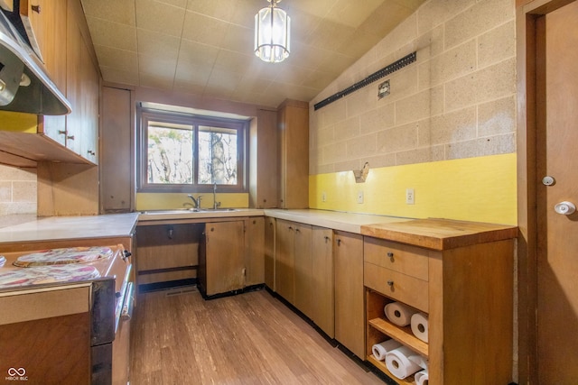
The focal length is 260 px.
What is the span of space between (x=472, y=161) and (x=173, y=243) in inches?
118

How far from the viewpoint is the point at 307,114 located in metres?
3.32

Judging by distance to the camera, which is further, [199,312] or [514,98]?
[199,312]

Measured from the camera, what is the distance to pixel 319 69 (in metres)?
2.65

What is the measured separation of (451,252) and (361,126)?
5.08 feet

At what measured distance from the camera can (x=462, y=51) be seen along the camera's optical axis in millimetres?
1678

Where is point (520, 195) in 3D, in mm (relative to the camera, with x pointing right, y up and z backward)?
(1240, -15, -1413)

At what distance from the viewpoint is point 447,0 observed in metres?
1.76

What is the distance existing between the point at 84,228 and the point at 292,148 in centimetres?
223

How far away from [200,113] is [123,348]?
281 centimetres

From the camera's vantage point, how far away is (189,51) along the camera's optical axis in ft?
7.42

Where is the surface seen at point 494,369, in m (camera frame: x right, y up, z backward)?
(1.06, -0.91, -1.36)

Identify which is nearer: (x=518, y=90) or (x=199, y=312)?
(x=518, y=90)

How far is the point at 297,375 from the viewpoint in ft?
5.23

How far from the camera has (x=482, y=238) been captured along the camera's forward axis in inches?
51.6

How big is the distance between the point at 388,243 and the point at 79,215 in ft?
8.43

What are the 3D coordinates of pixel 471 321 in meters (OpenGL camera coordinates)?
(0.89, -0.63, -1.28)

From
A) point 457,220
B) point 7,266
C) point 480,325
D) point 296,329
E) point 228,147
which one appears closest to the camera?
point 7,266

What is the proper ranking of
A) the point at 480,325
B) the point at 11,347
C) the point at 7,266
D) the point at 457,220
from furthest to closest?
the point at 457,220 > the point at 480,325 > the point at 7,266 > the point at 11,347

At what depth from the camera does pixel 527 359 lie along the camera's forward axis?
140 centimetres

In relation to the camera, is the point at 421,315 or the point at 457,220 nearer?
the point at 421,315

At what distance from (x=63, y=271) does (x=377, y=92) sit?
7.78 feet

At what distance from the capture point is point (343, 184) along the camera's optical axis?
269cm
